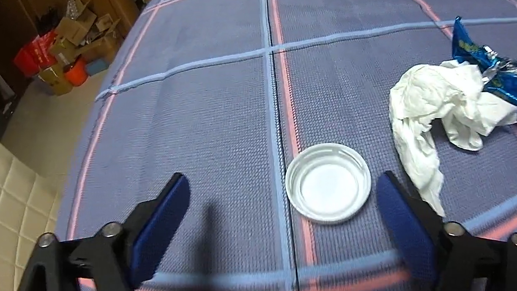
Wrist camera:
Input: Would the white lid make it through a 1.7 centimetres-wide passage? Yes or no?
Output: No
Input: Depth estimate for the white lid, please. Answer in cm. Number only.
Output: 11.9
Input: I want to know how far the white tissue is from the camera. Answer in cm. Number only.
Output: 11.0
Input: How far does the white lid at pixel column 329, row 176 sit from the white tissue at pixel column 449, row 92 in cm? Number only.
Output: 7.3
